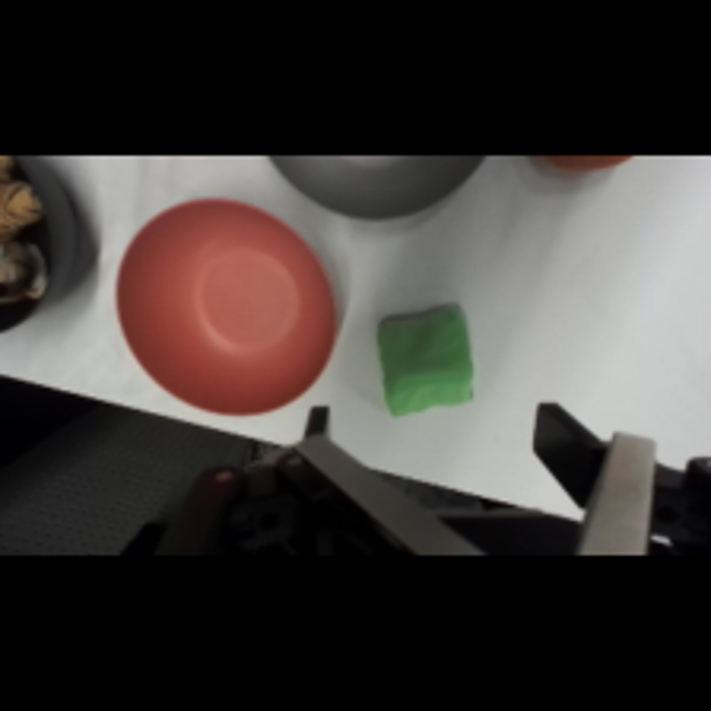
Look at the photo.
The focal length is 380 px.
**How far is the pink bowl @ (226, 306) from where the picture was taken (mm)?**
361

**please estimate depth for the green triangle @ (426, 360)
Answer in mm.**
327

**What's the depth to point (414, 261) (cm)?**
34.3

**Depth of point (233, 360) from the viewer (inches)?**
14.6

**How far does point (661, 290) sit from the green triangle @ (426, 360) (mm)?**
223

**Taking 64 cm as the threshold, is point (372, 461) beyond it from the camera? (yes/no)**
no

